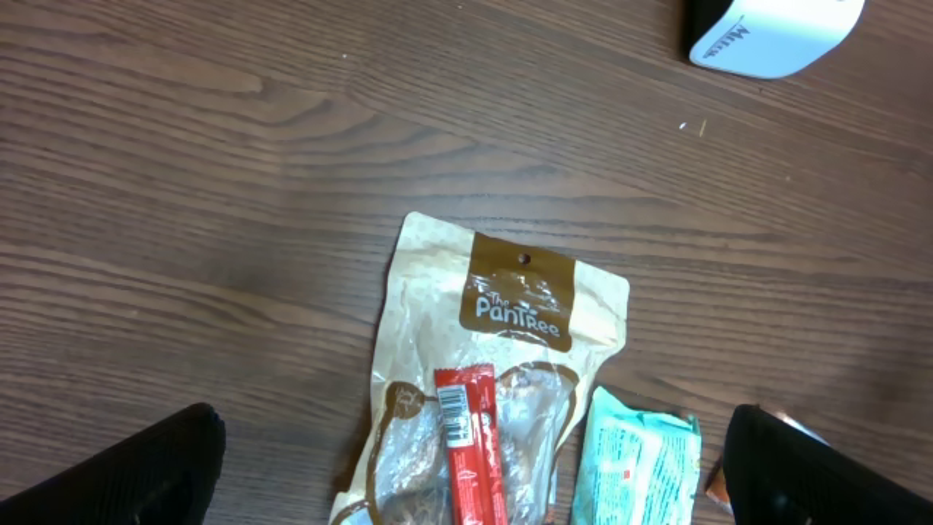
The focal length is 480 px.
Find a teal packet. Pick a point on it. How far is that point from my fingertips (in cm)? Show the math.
Where the fingertips would meet: pixel (464, 431), depth ≈ 9.5 cm
Teal packet: pixel (633, 465), depth ≈ 28.8 cm
Forward = object depth - fingertip depth = 28.8 - 9.5 = 19.3 cm
Right of the fingertips ≈ 10.1 cm
Down from the fingertips ≈ 9.0 cm
Total distance = sqrt(forward^2 + right^2 + down^2) = sqrt(19.3^2 + 10.1^2 + 9.0^2) = 23.6 cm
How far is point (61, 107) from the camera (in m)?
0.248
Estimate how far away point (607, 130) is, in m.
0.320
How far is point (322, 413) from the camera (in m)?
0.273
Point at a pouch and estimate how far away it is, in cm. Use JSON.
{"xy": [509, 358], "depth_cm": 27.0}
